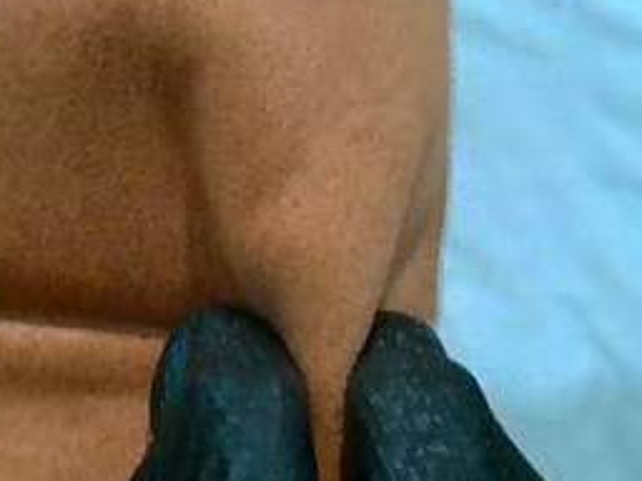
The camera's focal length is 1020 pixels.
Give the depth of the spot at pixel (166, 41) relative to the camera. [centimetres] 9.4 centimetres
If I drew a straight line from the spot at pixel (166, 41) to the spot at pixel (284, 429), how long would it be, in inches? 1.6 inches
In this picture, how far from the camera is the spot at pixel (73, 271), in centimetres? 9.8 centimetres
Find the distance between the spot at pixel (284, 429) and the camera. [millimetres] 71 millimetres
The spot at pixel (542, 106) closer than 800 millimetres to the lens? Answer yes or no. yes
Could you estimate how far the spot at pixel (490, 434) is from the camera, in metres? 0.071 metres
